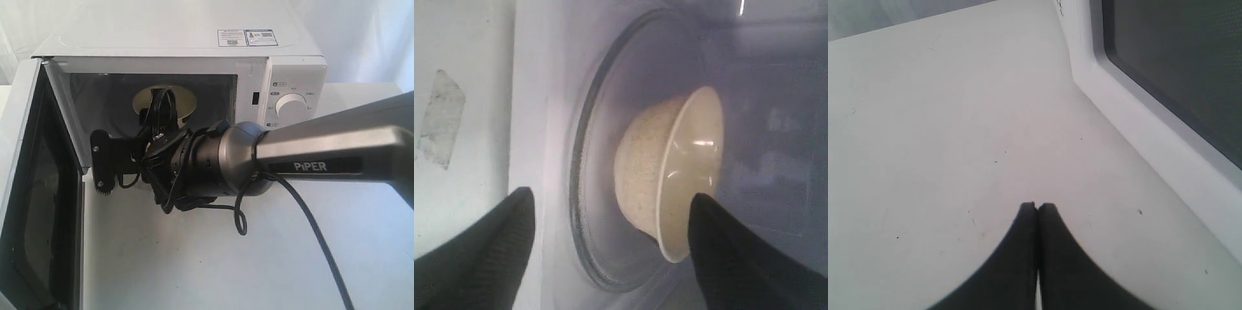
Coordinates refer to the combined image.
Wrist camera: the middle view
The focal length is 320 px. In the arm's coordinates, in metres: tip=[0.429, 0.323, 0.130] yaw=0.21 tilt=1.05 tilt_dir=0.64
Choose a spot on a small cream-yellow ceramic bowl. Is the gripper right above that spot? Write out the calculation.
Small cream-yellow ceramic bowl: at (673, 175)
Spot straight below the gripper: (425, 194)
Error right in the picture ≈ 0.141 m
Error up in the picture ≈ 0.008 m
Picture right, in the arm's axes = (cos(yaw), sin(yaw)) = (cos(0.21), sin(0.21)) = (0.978, 0.208)
Picture up, in the arm's axes = (-sin(yaw), cos(yaw)) = (-0.208, 0.978)
Move = error right × picture right + error up × picture up = 0.141 × (0.978, 0.208) + 0.008 × (-0.208, 0.978) = (0.136, 0.037) m
Goal = tip + move = (0.429, 0.323) + (0.136, 0.037) = (0.565, 0.360) m
Length of the move = √(0.136² + 0.037²) = 0.141 m
Lined up (within 0.02 m)? 0.141 ≥ 0.02, so no
